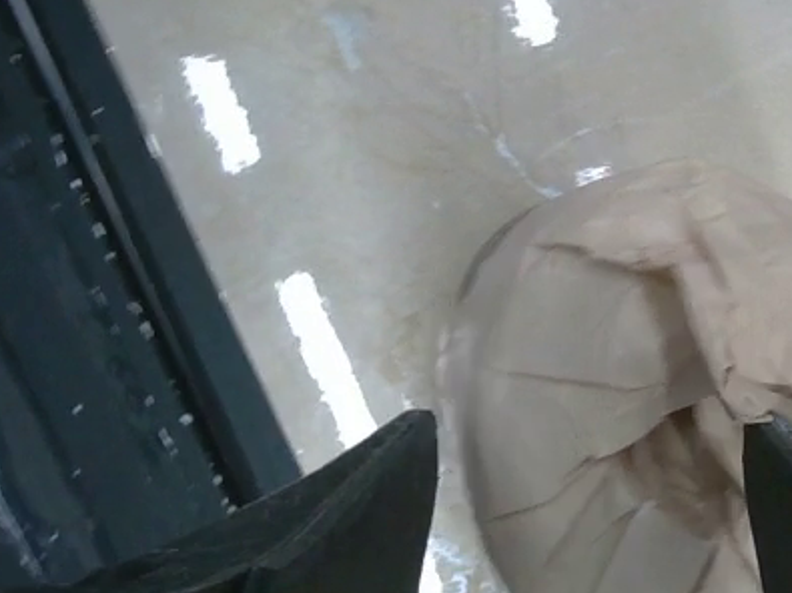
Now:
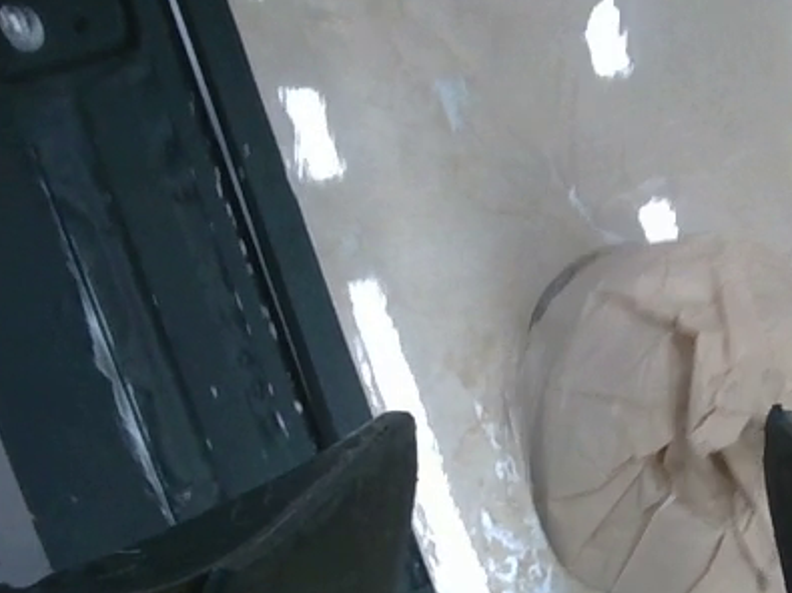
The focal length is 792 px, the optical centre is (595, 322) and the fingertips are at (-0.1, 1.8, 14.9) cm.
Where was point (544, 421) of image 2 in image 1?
[480, 419]
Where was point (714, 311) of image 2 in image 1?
[695, 250]
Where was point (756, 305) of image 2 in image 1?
[749, 238]
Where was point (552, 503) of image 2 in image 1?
[498, 522]
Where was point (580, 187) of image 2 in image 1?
[509, 135]
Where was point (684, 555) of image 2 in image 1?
[669, 574]
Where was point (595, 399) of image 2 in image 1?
[543, 382]
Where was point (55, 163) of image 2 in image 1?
out of view
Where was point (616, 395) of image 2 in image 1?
[568, 377]
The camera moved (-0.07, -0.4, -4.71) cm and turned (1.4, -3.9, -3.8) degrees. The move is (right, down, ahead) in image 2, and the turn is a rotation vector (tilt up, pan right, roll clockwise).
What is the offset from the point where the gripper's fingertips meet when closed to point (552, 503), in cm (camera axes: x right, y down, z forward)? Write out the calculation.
Match in image 1: (498, 522)
Lens distortion: small
With the camera's turn undone = (498, 522) rotated by (-1.4, 3.9, 3.8) degrees = (538, 536)
Shift in y = 536 - 503 = 33 px
Pixels from centre = 536 - 322 = 214 px
Depth = (focal length · move down - pixels from centre · move ahead) / shift = (792 · (-0.4) - 214 · (-4.71)) / 33 = (-316.8 - (-1007.94)) / 33 = 691.14 / 33 = 20.9 cm
Right of the camera = (x - centre x) · depth / focal length = (552 - 595) · 20.9 / 792 = -1.1 cm
Down from the camera = (y - centre y) · depth / focal length = (503 - 322) · 20.9 / 792 = 4.8 cm
Offset = (right, down, depth) - fingertips = (-1.1, 4.8, 20.9) - (-0.1, 1.8, 14.9) = (-1.0, 3.0, 6.0) cm
Between the fingers? no
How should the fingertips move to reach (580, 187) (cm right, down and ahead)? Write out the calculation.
Match in image 1: (509, 135)
Lens distortion: small
With the camera's turn undone = (509, 135) rotated by (-1.4, 3.9, 3.8) degrees = (575, 153)
Shift in y = 153 - 187 = -34 px
Pixels from centre = 153 - 322 = -169 px
Depth = (focal length · move down - pixels from centre · move ahead) / shift = (792 · (-0.4) - (-169) · (-4.71)) / (-34) = (-316.8 - 795.99) / (-34) = -1112.79 / (-34) = 32.7 cm
Right of the camera = (x - centre x) · depth / focal length = (580 - 595) · 32.7 / 792 = -0.6 cm
Down from the camera = (y - centre y) · depth / focal length = (187 - 322) · 32.7 / 792 = -5.6 cm
Offset = (right, down, depth) - fingertips = (-0.6, -5.6, 32.7) - (-0.1, 1.8, 14.9) = (-0.5, -7.4, 17.8) cm
Between the fingers? no
